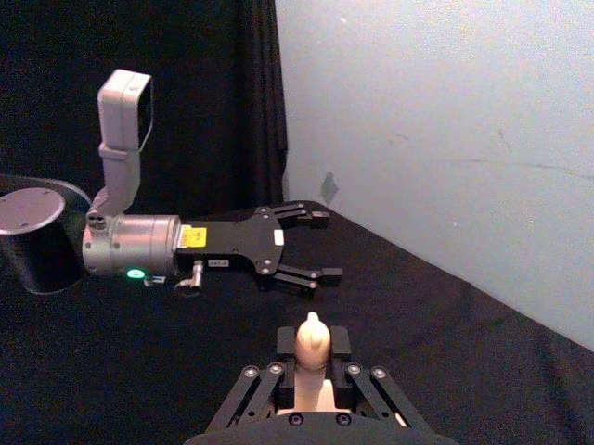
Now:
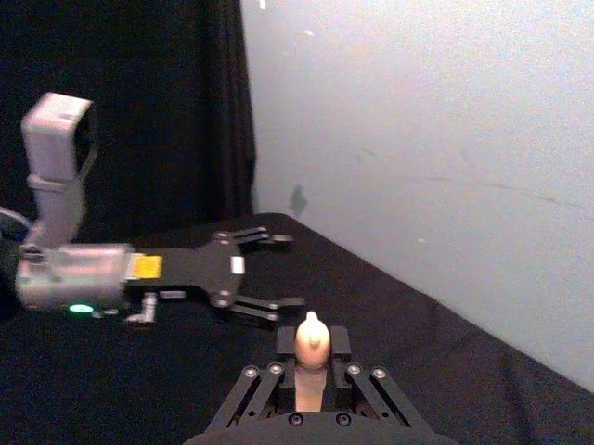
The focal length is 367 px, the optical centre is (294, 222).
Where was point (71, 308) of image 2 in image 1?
[126, 273]
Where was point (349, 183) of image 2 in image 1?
[382, 168]
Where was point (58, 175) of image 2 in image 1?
[123, 144]
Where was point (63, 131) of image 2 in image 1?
[129, 102]
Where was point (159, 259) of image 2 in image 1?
[205, 230]
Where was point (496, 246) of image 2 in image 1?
[534, 228]
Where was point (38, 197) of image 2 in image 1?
[105, 165]
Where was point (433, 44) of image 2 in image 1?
[474, 24]
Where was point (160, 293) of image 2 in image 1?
[206, 261]
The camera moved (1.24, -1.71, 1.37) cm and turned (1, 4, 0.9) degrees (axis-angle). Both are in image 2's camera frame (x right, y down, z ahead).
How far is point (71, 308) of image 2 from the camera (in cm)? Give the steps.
In image 1: (126, 273)
Lens distortion: small
Corrected for the turn = (126, 273) rotated by (-1, -4, -0.9) degrees = (94, 284)
Parallax in y = 284 - 308 = -24 px
Pixels from centre = 284 - 222 = 62 px
Depth = (focal length × move down - pixels from centre × move ahead) / parallax = (367 × (-1.71) - 62 × 1.37) / (-24) = (-627.57 - 84.94) / (-24) = -712.51 / (-24) = 29.7 cm
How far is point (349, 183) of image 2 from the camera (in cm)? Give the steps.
In image 1: (382, 168)
Lens distortion: small
Corrected for the turn = (382, 168) rotated by (-1, -4, -0.9) degrees = (354, 174)
Parallax in y = 174 - 183 = -9 px, too small to triangulate
Estimated depth ≈ 62.7 cm
